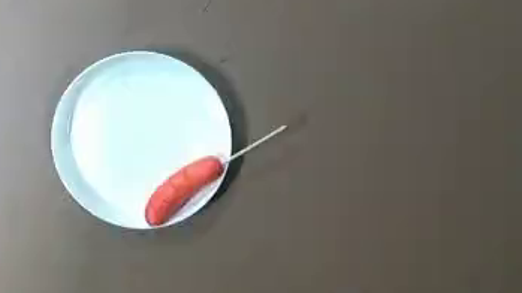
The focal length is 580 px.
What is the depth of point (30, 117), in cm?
60.5
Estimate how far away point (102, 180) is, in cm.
60.6
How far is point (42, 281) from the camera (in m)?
0.626
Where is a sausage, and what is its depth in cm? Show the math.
Position in the image: (195, 177)
Endpoints: (145, 218), (217, 157)
Size in pixels = √((217 − 145)² + (218 − 157)²) = 94 px
Physical size ≈ 9.5 cm
Distance from the camera = focal length × physical size / size in pixels = 580 × 9.5 / 94 = 58.6 cm
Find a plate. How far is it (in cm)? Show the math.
Position in the image: (141, 114)
Endpoints: (70, 192), (200, 72)
Size in pixels = √((200 − 70)² + (192 − 72)²) = 177 px
Physical size ≈ 18.2 cm
Distance from the camera = focal length × physical size / size in pixels = 580 × 18.2 / 177 = 59.6 cm
